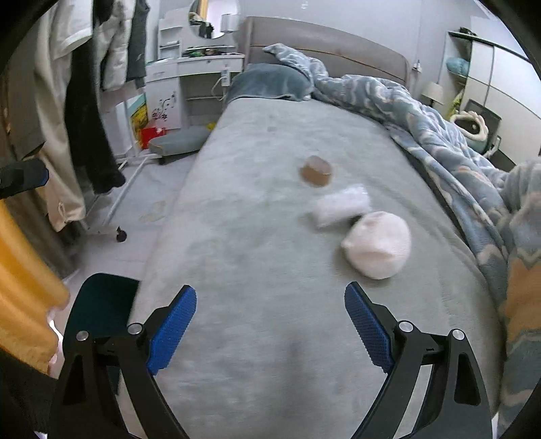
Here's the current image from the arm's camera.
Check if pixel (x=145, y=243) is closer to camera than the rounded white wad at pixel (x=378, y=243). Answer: No
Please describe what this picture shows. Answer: The picture shows a small brown roll and two whitish items lying on a grey bed, with a patterned blanket along one side, clothes hanging on the other, and blue gripper tips in the foreground.
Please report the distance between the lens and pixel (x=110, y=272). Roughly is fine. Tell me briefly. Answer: Pixel (x=110, y=272) lies at roughly 60 centimetres from the camera.
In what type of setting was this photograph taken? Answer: The photograph was taken in a bedroom.
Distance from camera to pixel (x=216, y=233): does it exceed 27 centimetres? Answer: No
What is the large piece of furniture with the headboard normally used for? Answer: Sleeping and resting
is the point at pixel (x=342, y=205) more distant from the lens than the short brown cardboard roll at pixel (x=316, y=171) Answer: No
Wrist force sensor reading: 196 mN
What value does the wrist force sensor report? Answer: The wrist force sensor reports 196 mN.
